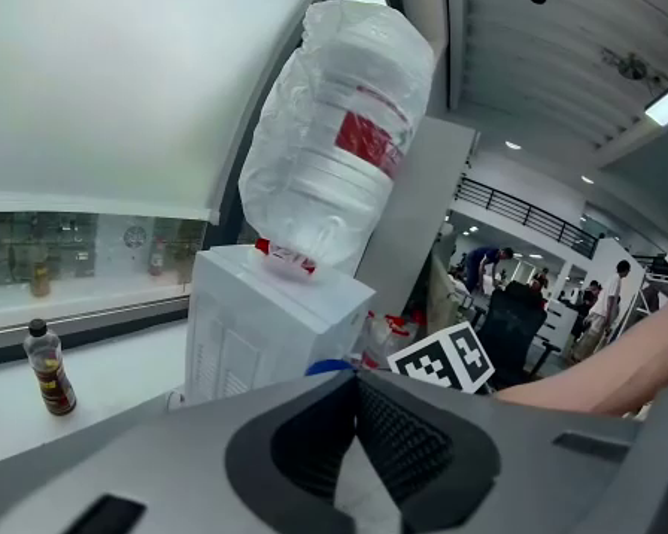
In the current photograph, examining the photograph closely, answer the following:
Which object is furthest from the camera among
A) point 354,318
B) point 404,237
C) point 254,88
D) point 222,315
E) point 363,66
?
point 404,237

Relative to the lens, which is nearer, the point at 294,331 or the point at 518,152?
the point at 294,331

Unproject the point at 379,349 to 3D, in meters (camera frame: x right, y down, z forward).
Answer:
(0.269, 0.504, 1.300)

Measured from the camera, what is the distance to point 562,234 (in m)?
3.926

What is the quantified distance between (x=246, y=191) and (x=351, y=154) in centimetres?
15.9

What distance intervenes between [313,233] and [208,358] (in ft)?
1.054

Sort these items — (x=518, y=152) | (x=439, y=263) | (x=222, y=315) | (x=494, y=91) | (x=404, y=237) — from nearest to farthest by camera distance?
1. (x=222, y=315)
2. (x=439, y=263)
3. (x=404, y=237)
4. (x=494, y=91)
5. (x=518, y=152)

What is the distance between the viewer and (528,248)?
4391mm

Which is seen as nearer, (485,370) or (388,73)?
(485,370)

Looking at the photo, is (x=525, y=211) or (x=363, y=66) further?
(x=525, y=211)

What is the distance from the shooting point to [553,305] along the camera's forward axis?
2.568 meters

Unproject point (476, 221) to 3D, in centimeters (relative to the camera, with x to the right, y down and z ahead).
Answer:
(351.3, -112.8, 487.0)

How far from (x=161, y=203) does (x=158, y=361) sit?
1.695ft

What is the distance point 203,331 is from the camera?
393 mm

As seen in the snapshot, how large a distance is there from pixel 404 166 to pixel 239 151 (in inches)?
43.81

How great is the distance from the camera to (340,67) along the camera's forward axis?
0.250 metres

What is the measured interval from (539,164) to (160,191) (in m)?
5.255

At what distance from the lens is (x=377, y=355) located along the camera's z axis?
1.304m

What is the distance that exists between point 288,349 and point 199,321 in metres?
0.212

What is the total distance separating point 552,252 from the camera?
4.081 metres

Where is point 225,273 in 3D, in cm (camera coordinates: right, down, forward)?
(-17.3, 1.1, 34.7)

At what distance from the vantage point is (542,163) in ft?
9.593

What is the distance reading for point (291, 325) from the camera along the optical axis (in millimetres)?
300
